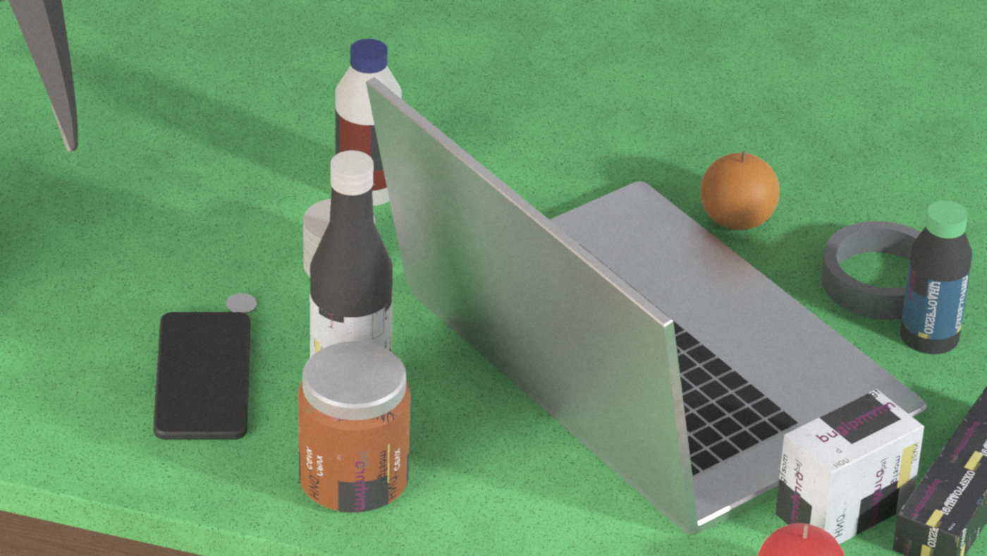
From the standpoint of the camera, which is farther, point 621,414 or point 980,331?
point 980,331

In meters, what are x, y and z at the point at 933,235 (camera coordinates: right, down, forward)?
(0.332, -0.032, 2.488)

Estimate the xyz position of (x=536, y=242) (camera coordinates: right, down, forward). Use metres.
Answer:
(0.030, -0.025, 2.320)

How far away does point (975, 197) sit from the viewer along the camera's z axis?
8.866ft

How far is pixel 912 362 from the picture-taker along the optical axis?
253.4cm

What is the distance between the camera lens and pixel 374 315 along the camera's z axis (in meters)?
2.380

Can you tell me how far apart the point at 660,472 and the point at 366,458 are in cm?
21.0

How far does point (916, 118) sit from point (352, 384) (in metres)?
0.680

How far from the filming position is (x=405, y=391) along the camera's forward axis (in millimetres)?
2346

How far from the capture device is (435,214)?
8.039ft

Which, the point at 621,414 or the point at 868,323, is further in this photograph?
the point at 868,323

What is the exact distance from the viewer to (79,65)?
2.811 meters

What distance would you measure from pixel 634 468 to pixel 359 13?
0.658 metres

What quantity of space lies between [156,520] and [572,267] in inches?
14.14

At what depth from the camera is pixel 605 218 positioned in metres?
2.645

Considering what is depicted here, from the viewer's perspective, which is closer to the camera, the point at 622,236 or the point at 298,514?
the point at 298,514

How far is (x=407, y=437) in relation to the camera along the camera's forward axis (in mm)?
2367
